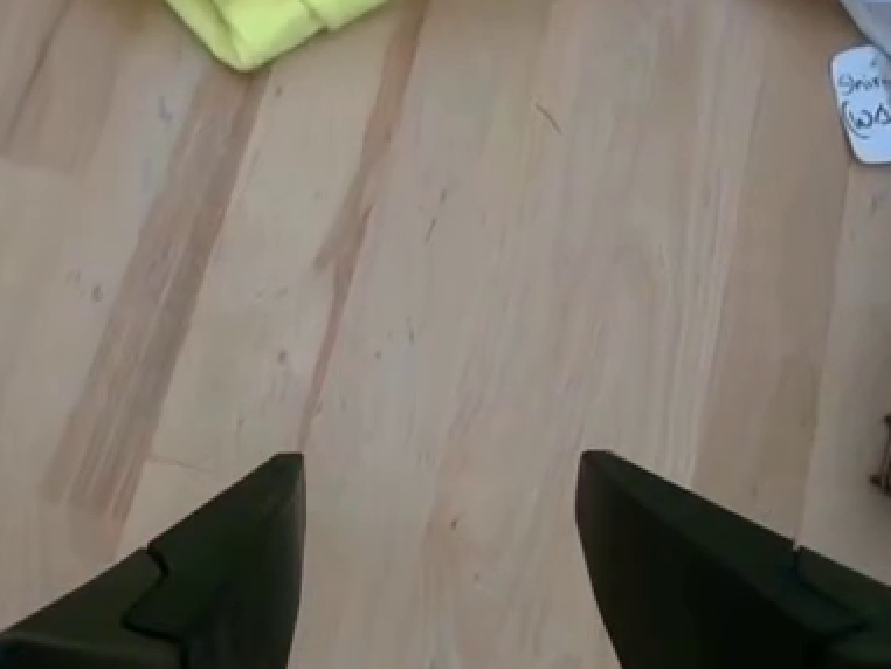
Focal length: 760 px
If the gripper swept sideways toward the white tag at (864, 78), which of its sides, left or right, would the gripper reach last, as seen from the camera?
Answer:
Right.
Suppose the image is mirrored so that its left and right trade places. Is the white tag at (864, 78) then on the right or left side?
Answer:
Left.
